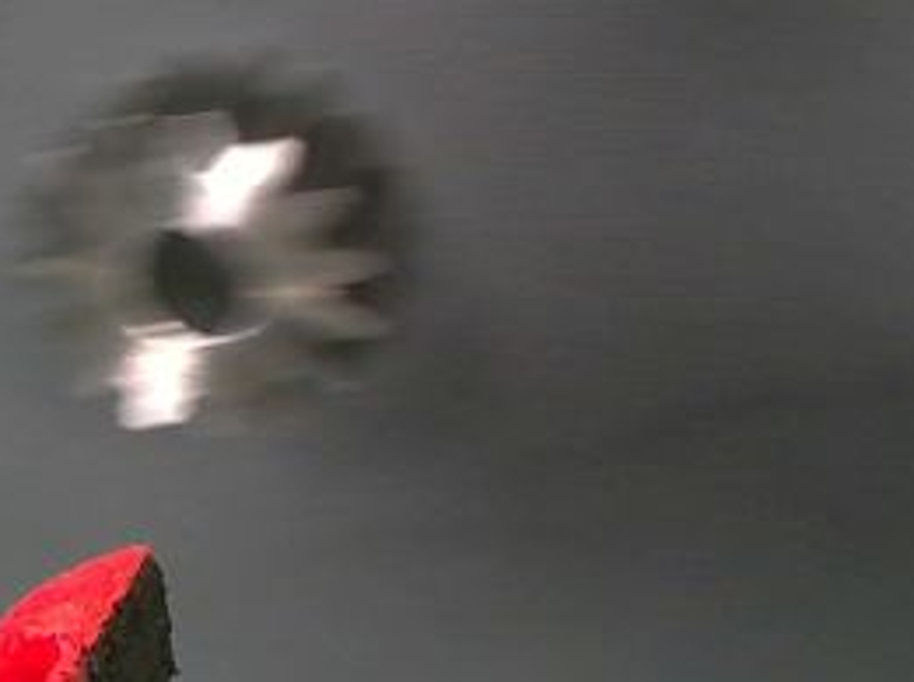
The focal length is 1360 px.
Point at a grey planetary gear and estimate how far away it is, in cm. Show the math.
Location: (204, 257)
Endpoints: (136, 86), (290, 392)
Apparent size = √((290 - 136)² + (392 - 86)²) = 343 px
Real size ≈ 4.3 cm
Distance from the camera = focal length · real size / apparent size = 1360 · 4.3 / 343 = 17.0 cm
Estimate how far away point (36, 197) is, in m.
0.176
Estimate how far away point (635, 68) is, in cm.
15.9
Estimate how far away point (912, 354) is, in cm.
17.1
